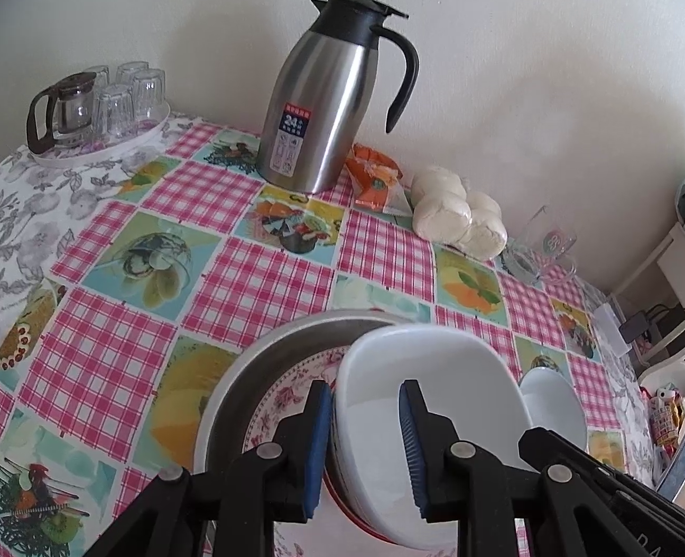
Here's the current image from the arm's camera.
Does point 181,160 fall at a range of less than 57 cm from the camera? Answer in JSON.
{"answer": true}
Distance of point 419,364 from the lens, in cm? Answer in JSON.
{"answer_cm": 16.4}
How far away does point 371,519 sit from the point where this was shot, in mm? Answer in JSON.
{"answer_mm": 86}
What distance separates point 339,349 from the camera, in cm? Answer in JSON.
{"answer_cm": 21.9}
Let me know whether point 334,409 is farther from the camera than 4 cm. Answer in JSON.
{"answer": true}
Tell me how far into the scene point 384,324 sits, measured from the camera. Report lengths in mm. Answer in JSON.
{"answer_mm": 244}
